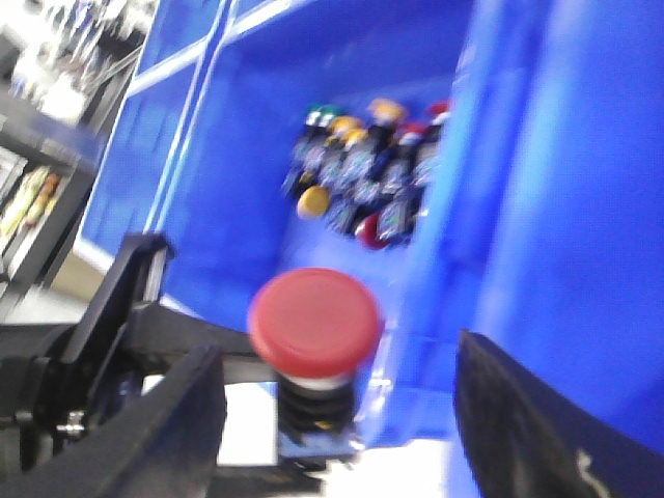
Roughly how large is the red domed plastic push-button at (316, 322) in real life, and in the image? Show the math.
Real span ≈ 3.8 cm
Endpoints: (249, 328), (380, 318)
Apparent span = sqrt((380 - 249)^2 + (328 - 318)^2) = 131 px
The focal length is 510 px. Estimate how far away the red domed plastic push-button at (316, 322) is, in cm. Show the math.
Depth = focal length * real span / apparent span = 510 * 3.8 / 131 = 14.8 cm
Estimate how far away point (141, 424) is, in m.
0.08
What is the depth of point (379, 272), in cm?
51.9
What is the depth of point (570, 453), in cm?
6.9
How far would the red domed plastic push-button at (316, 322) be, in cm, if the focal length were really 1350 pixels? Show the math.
Depth = focal length * real span / apparent span = 1350 * 3.8 / 131 = 39.2 cm
